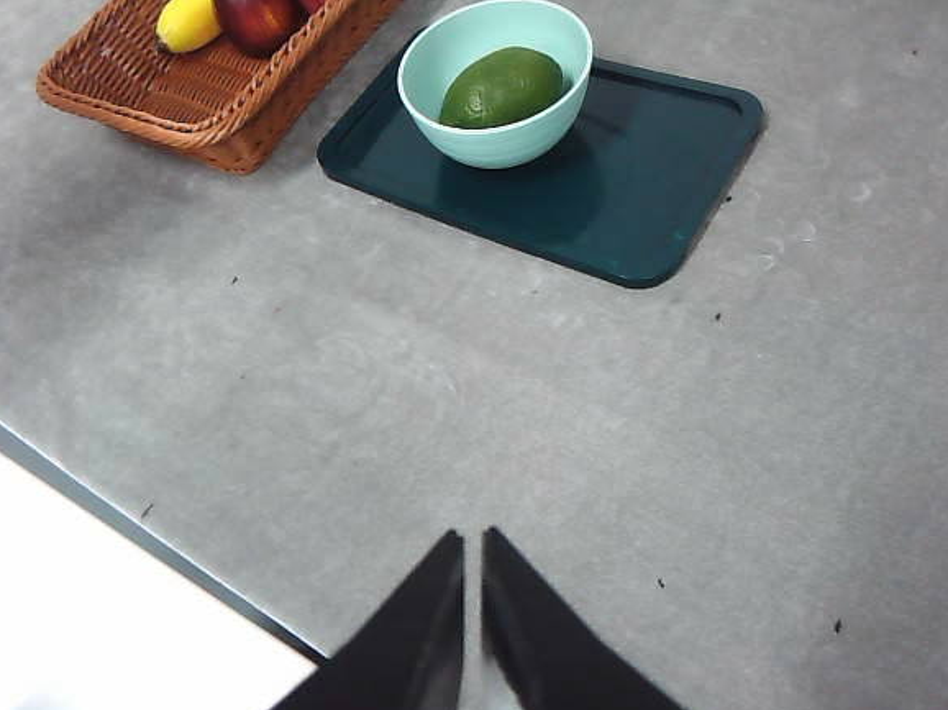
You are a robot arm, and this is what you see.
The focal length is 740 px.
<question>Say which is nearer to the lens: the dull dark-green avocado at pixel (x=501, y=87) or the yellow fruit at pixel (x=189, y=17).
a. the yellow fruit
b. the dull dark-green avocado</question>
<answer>b.</answer>
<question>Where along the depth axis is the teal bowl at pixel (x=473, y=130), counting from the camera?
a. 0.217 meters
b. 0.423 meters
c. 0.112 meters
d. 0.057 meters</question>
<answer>b.</answer>
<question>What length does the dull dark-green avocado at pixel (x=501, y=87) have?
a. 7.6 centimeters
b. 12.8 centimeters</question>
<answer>a.</answer>
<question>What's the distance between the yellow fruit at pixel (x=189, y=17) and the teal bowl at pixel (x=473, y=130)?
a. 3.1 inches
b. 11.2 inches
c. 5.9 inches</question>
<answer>b.</answer>
